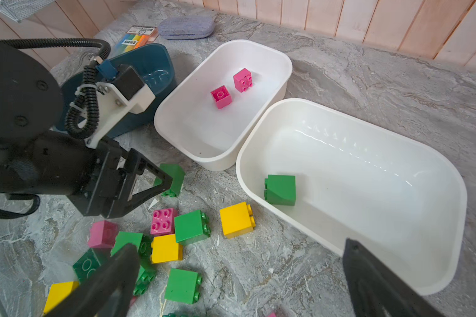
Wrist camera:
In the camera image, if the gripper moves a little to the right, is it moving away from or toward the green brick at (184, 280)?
away from

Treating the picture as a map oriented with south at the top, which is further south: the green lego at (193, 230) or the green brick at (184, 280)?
the green lego

